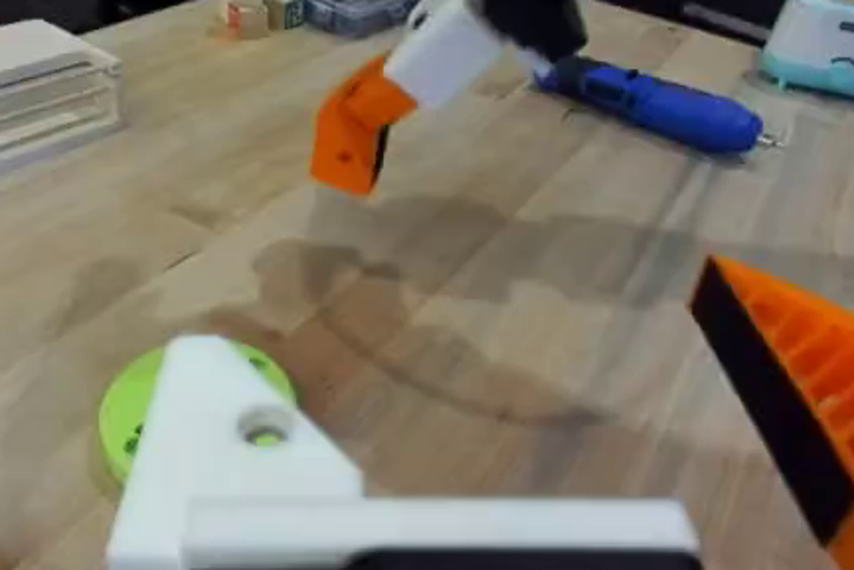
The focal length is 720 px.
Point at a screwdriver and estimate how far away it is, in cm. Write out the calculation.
Pixel: (657, 101)
Edges: (550, 69), (758, 139)
Span in pixels = sqrt((758 - 550)^2 + (139 - 69)^2) = 219 px
True span ≈ 18.8 cm
Depth = focal length * true span / span in pixels = 720 * 18.8 / 219 = 61.8 cm
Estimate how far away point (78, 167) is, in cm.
50.8
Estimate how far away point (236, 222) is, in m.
0.476
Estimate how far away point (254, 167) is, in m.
0.532
